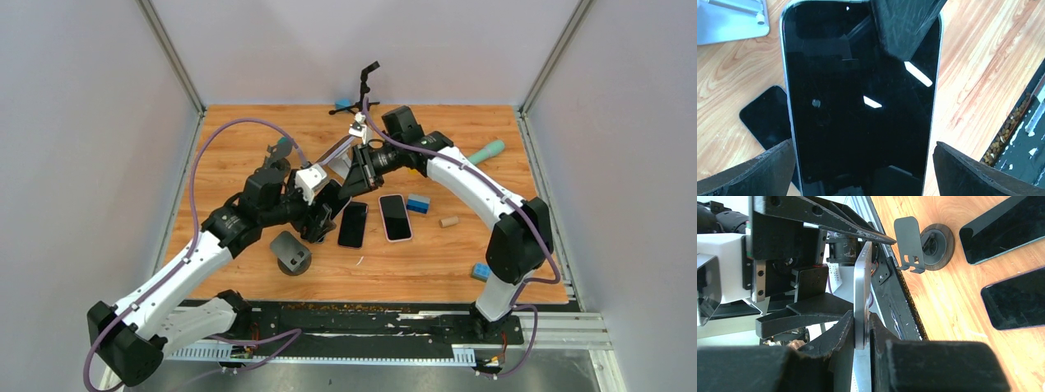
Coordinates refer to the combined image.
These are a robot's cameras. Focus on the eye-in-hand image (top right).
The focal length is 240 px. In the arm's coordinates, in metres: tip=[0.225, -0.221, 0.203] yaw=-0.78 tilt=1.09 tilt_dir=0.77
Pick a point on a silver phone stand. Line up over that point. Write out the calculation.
Silver phone stand: pixel (723, 16)
Going straight down, the gripper lands at: (864, 144)
Gap right in the picture: about -0.198 m
Gap up in the picture: about 0.194 m
Picture right, in the arm's axes = (cos(yaw), sin(yaw)) = (cos(-0.78), sin(-0.78)) = (0.711, -0.703)
Picture up, in the arm's axes = (-sin(yaw), cos(yaw)) = (0.703, 0.711)
Move = gap right * picture right + gap up * picture up = -0.198 * (0.711, -0.703) + 0.194 * (0.703, 0.711) = (-0.004, 0.277) m
New position = tip + move = (0.225, -0.221) + (-0.004, 0.277) = (0.221, 0.056) m
Distance to move = sqrt((-0.004)^2 + 0.277^2) = 0.277 m
Lined up before moving (within 0.02 m)? 0.277 >= 0.02, so no
